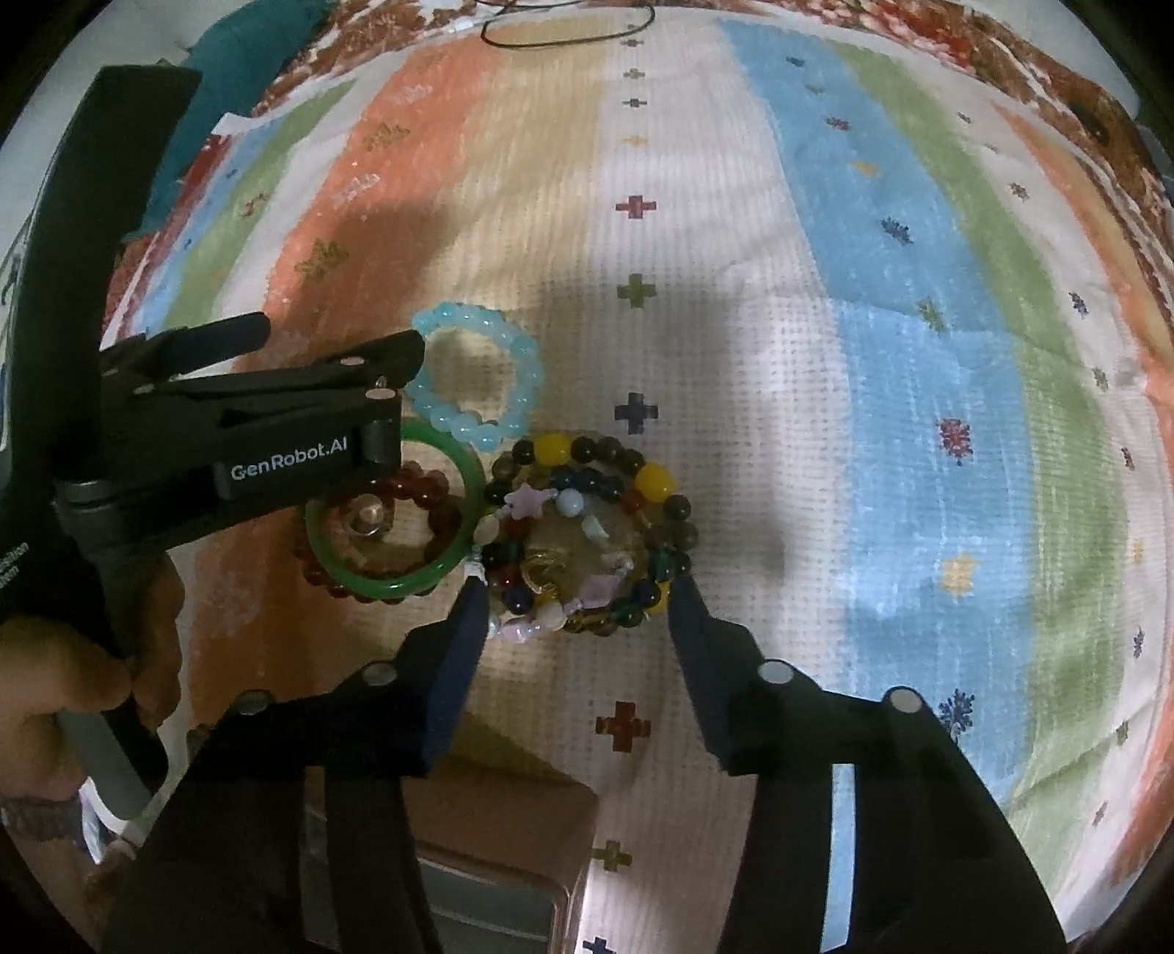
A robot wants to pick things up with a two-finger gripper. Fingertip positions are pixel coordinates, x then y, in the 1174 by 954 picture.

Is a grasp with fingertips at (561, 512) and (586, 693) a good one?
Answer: Yes

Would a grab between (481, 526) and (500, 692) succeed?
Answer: No

